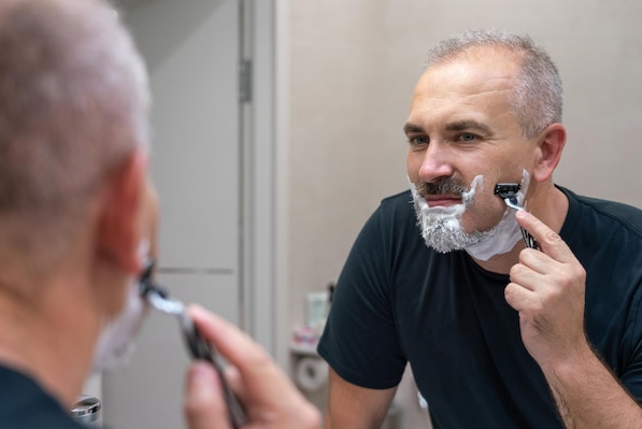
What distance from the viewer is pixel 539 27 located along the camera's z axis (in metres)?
2.06

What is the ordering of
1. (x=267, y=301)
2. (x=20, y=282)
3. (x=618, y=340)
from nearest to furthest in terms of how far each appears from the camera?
(x=20, y=282) → (x=618, y=340) → (x=267, y=301)

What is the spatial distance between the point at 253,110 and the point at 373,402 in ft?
3.19

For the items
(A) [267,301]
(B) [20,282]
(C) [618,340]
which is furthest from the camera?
(A) [267,301]

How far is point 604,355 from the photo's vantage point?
1.13 m

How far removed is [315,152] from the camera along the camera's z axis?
212cm

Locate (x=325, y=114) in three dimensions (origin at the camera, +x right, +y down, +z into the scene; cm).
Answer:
(1, -28, 214)

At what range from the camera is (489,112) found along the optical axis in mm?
1192

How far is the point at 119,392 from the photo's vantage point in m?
2.30

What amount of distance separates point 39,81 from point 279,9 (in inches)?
62.3

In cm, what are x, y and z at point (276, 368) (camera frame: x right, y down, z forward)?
(-4, 12, 61)

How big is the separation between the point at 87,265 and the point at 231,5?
1.64 metres

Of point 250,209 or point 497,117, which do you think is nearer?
point 497,117

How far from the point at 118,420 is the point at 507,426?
146 cm

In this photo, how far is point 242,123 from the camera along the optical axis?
2.07 metres

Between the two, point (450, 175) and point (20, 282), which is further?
point (450, 175)

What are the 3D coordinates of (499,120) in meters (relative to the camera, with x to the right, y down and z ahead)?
(0.28, -0.15, 1.20)

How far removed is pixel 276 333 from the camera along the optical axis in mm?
2078

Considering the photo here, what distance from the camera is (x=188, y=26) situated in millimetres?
2127

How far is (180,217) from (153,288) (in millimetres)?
1607

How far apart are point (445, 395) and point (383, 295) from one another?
20 centimetres

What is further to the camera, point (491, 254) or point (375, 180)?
point (375, 180)

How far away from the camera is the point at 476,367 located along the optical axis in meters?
1.22
